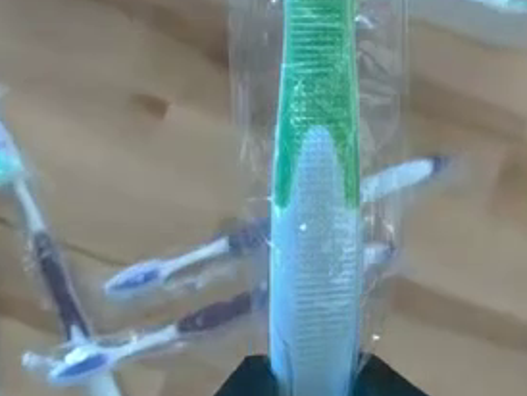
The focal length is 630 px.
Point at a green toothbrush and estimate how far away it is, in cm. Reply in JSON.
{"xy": [316, 173], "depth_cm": 9.7}
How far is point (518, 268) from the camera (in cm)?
32.9
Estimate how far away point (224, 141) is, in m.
0.32
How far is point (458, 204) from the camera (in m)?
0.33
